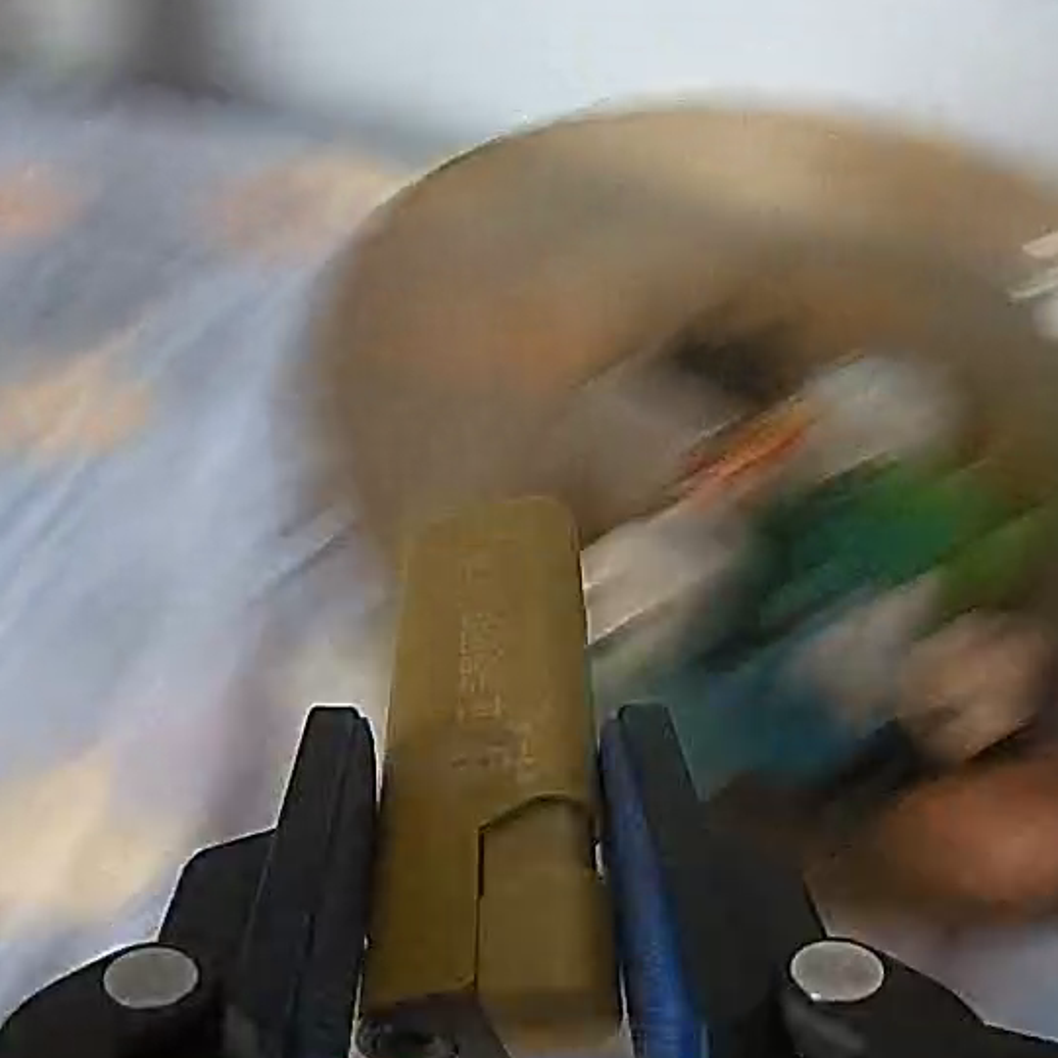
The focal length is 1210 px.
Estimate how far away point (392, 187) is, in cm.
40.1
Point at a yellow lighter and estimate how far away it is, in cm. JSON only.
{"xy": [484, 968], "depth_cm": 9.1}
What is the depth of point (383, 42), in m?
0.43
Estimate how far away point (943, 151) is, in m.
0.35
